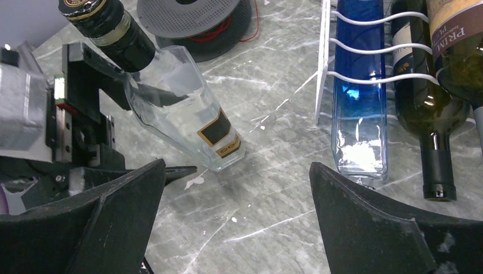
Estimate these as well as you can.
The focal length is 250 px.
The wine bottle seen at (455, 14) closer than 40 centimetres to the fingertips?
Yes

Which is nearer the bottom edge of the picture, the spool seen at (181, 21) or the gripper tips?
The gripper tips are nearer the bottom of the picture than the spool seen at (181, 21).

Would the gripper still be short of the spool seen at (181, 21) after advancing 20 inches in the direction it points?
No

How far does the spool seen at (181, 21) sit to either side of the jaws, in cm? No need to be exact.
The lateral offset of the spool seen at (181, 21) from the gripper fingertips is 10 centimetres left.

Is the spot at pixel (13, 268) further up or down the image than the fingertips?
In the image, the spot at pixel (13, 268) appears further down.

